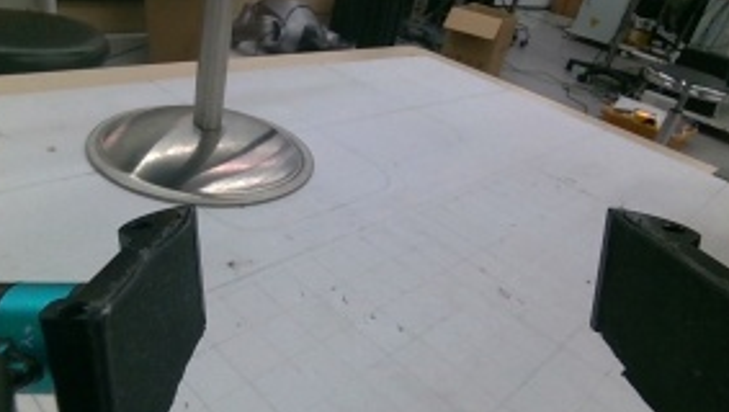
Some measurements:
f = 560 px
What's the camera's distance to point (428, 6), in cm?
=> Looks like 361.2 cm.
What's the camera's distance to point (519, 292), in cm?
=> Looks like 30.8 cm.
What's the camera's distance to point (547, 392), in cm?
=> Looks like 24.6 cm.
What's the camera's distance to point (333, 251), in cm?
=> Looks like 30.4 cm.
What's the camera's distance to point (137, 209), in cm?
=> Looks like 29.8 cm.
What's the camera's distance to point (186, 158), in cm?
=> Looks like 34.3 cm.
